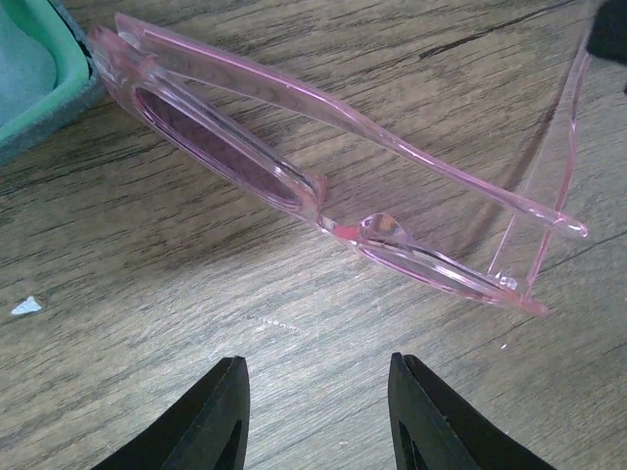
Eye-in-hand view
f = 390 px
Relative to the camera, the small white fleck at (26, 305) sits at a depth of 0.12 m.
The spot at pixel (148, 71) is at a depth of 0.11 m.
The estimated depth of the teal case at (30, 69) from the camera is 0.10 m.
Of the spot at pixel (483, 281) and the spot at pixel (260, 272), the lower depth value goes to the spot at pixel (260, 272).
